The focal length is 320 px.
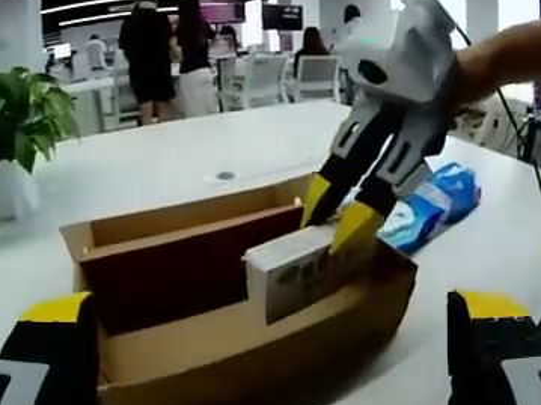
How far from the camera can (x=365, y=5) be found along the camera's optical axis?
5.36m

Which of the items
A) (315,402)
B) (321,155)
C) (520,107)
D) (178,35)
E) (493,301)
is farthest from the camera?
(178,35)

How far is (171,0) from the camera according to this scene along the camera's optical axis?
5394mm

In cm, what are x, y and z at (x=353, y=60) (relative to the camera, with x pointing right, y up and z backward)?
(5.9, 9.9, -20.5)

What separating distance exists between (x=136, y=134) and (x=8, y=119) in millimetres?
603

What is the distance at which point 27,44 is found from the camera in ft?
11.78

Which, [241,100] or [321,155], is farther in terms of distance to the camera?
[241,100]

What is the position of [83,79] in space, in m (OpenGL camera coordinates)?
(-3.196, 1.975, -4.427)

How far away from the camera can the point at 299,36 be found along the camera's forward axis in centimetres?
387.3

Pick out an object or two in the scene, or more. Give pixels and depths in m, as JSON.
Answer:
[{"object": "box", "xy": [234, 303], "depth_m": 0.351}, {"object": "potted plant", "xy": [5, 133], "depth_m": 0.407}, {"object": "blue-and-white packet", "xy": [433, 208], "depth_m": 0.452}]

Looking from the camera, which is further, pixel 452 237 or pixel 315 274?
pixel 452 237

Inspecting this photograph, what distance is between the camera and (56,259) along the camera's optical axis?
41.0cm

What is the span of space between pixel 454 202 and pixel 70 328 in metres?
0.53

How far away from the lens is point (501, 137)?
7.783 feet

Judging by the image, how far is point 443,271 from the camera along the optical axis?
1.219 feet

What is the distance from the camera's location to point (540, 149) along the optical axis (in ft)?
6.67

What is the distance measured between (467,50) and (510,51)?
0.145ft

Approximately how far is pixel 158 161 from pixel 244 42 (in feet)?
12.61
